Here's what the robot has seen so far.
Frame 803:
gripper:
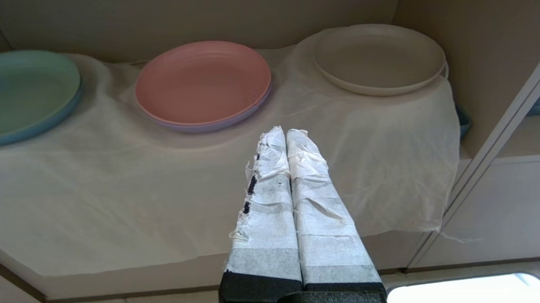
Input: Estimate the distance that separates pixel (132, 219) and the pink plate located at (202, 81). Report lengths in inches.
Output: 9.1 inches
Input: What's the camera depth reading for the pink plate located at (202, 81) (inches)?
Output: 18.9 inches
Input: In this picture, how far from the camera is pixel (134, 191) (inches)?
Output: 15.3 inches
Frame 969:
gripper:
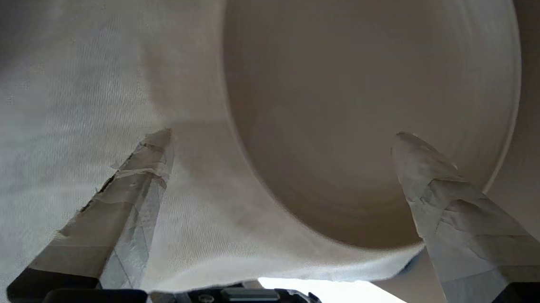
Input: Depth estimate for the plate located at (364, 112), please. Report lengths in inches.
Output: 7.4 inches
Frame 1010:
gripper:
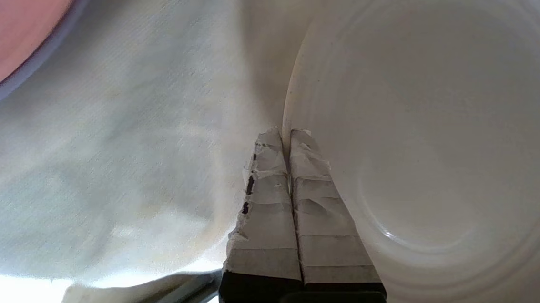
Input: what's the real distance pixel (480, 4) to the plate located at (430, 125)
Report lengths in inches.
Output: 2.6 inches
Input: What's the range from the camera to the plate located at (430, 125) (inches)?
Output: 7.1 inches
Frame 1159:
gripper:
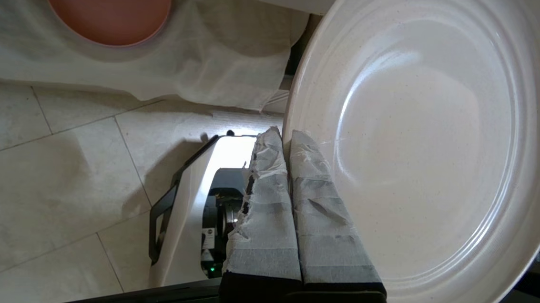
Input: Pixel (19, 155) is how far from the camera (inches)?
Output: 33.6 inches
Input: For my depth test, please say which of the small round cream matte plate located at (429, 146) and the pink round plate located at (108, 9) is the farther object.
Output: the pink round plate
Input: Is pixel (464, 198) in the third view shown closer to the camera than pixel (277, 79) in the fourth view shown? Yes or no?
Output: yes
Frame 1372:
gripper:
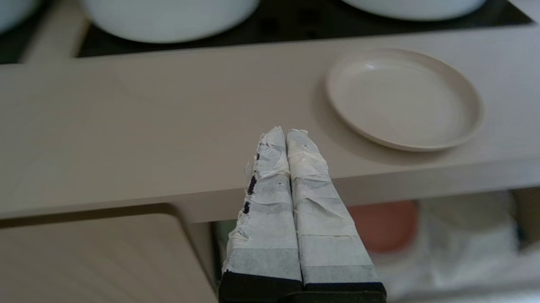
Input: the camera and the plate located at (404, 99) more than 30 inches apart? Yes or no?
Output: no
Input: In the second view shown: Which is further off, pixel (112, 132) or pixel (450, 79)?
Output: pixel (450, 79)
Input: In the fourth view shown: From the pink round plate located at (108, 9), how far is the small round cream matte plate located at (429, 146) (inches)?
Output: 21.9 inches
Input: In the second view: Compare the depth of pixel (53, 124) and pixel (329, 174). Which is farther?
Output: pixel (329, 174)
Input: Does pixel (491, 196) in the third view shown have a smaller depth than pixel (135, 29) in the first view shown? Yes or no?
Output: yes
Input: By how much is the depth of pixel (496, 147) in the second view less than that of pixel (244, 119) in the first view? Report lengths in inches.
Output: 8.1 inches
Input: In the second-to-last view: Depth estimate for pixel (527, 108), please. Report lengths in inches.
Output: 7.5 inches
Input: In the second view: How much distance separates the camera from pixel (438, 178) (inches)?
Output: 3.8 inches
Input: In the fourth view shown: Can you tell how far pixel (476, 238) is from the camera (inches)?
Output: 7.7 inches
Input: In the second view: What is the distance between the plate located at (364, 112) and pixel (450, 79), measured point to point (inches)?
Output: 2.9 inches
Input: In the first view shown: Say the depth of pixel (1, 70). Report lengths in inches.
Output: 18.5 inches
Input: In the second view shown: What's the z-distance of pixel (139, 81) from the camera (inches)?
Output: 5.0 inches
